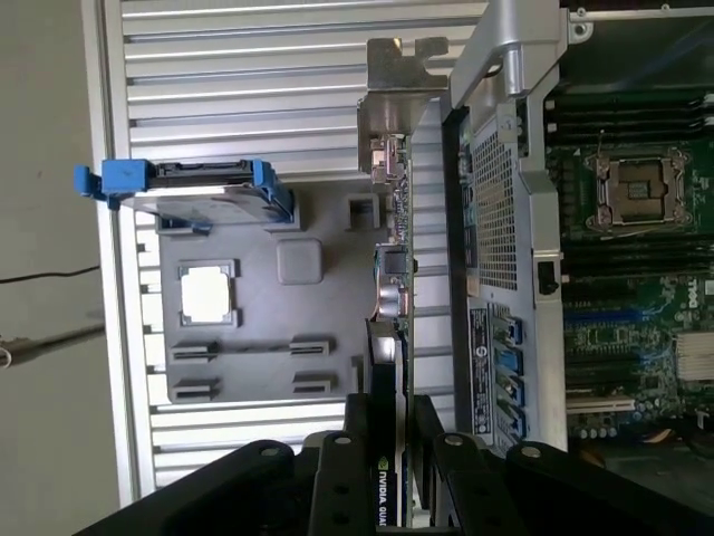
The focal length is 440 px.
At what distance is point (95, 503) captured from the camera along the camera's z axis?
1.259 meters

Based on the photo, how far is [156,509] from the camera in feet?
0.277

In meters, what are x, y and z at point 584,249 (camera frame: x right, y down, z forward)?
(0.209, -0.021, 0.405)

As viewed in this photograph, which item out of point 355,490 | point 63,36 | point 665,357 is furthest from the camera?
point 63,36

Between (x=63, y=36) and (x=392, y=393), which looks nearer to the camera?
(x=392, y=393)

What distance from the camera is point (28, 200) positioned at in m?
1.246

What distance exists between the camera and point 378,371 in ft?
0.515

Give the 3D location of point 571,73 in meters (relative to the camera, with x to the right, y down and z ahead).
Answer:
(0.178, -0.166, 0.363)

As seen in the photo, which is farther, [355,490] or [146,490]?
[146,490]

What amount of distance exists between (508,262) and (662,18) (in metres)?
0.168

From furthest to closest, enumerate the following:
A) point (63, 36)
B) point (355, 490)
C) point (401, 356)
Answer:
point (63, 36), point (401, 356), point (355, 490)

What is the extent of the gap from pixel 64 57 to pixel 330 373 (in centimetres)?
131.6

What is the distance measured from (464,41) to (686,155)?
0.233 m

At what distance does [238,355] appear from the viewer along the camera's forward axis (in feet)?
1.378

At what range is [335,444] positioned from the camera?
112mm

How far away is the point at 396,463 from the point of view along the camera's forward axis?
15.4cm

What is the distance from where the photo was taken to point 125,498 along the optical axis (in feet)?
1.418

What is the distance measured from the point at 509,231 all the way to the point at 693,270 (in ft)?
0.799

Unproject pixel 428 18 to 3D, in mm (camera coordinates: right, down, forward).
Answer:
(69, -244, 420)

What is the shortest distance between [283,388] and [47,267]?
1176mm

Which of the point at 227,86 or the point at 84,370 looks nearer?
the point at 227,86

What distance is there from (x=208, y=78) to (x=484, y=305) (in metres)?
0.340

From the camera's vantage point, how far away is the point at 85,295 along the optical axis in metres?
1.238
